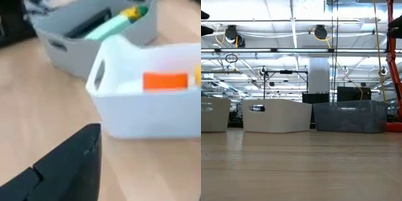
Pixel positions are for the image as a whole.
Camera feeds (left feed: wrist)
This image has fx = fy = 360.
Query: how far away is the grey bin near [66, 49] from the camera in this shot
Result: 56.6cm
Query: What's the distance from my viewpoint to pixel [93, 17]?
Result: 67.6cm
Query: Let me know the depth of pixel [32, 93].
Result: 58.7cm
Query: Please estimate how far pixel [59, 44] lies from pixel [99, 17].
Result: 14.0cm
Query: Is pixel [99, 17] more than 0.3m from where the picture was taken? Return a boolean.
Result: true
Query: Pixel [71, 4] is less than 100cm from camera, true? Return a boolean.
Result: true
